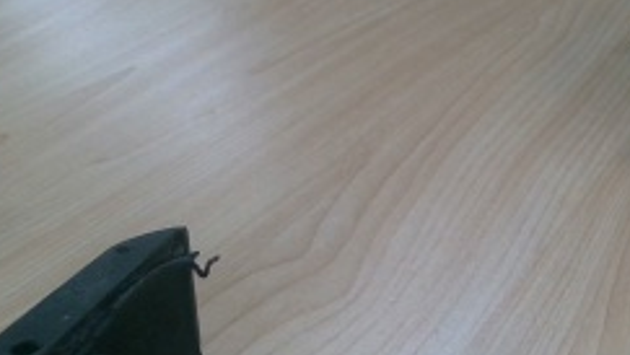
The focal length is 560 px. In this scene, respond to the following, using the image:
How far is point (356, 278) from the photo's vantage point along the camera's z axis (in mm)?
212

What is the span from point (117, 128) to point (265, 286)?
0.123 metres

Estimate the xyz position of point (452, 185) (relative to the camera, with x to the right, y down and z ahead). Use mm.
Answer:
(60, 3, 242)

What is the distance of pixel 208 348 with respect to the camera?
0.643ft

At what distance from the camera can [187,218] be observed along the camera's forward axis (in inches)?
9.45

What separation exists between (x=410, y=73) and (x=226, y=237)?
0.452 ft

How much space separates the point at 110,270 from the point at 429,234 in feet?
0.534

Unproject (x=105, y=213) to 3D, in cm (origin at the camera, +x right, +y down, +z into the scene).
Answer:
(-8.6, 1.6, 24.6)

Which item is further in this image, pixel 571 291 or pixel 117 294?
pixel 571 291

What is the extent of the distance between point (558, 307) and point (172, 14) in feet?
0.921

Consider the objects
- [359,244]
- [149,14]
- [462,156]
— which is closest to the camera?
[359,244]

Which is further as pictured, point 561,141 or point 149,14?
point 149,14

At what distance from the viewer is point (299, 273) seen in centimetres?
21.6

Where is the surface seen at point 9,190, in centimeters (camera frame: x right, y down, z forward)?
(-13.1, 0.6, 26.1)

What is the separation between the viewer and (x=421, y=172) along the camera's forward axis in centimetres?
25.0

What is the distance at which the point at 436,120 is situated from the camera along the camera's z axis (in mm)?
274

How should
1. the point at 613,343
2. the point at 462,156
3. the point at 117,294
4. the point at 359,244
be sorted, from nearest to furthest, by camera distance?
the point at 117,294
the point at 613,343
the point at 359,244
the point at 462,156

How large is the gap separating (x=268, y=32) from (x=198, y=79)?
5.6 centimetres

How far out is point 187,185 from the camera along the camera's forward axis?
254 mm

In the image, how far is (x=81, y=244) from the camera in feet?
0.771

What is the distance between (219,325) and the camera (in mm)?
202

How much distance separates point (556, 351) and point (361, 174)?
111mm

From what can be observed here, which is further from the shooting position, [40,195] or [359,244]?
[40,195]
